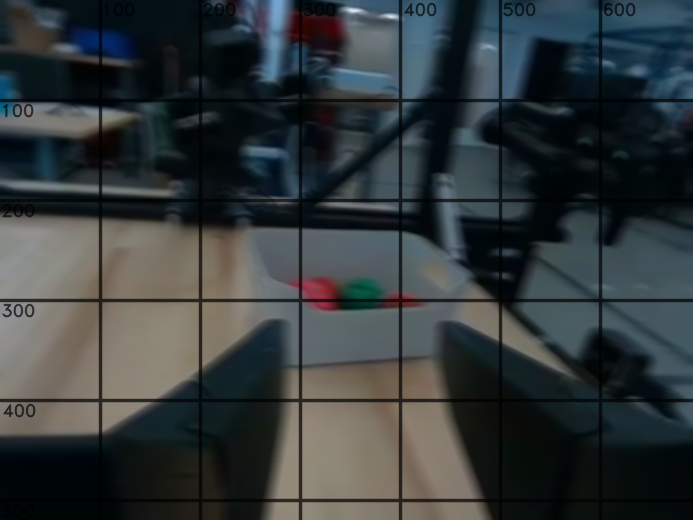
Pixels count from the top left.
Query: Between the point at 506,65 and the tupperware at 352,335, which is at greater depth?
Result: The point at 506,65.
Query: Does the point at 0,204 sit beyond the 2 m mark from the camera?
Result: no
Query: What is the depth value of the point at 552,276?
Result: 3.29 m.
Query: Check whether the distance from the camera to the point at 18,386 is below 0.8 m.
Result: yes
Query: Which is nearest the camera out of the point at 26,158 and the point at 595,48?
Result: The point at 26,158 is nearer the lens.
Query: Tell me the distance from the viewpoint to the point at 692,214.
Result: It's about 5.15 m away.
